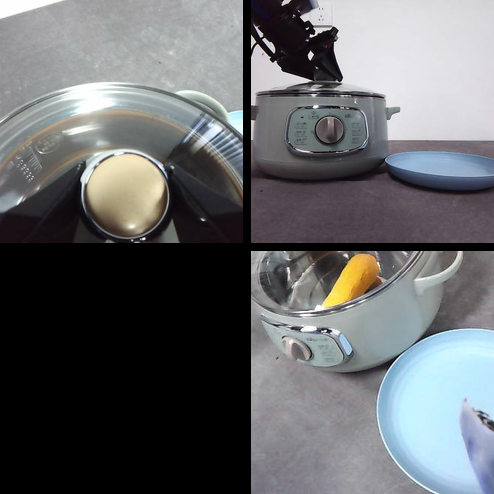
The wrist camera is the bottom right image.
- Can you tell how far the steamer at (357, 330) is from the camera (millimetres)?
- 360 millimetres
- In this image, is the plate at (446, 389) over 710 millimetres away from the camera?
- Nope
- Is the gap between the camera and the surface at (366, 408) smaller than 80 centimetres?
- Yep
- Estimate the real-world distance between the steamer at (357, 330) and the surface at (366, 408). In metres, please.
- 0.110 metres
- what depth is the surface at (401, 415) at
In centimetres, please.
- 40.3 centimetres
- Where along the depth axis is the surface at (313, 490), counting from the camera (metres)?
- 0.385 metres
